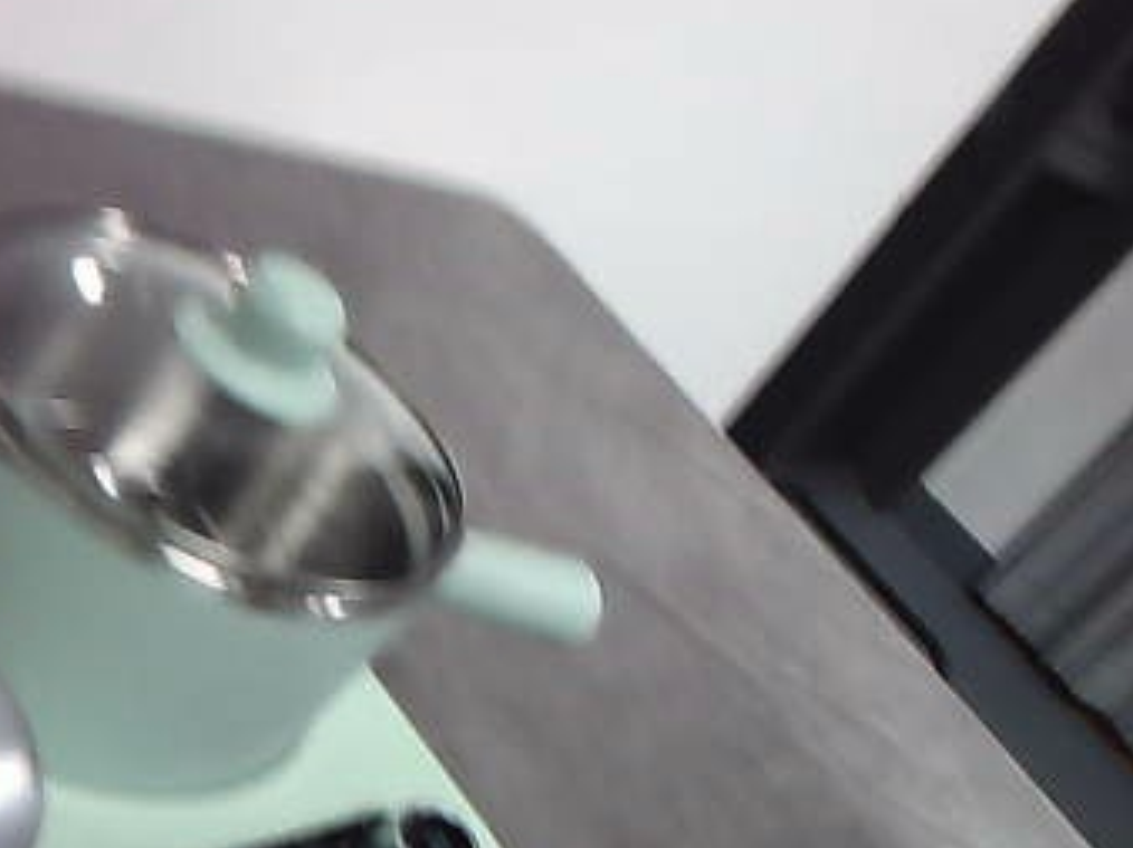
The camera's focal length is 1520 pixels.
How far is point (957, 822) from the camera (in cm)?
88.6
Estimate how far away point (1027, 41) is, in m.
1.493
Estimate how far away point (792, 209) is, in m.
1.462
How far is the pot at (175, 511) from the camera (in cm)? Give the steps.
True size ≈ 16.0 cm
Opposite edges: (42, 210), (334, 695)
Size in pixels = √((334 - 42)² + (695 - 210)²) = 566 px
Depth = focal length · true size / size in pixels = 1520 · 16.0 / 566 = 43.0 cm
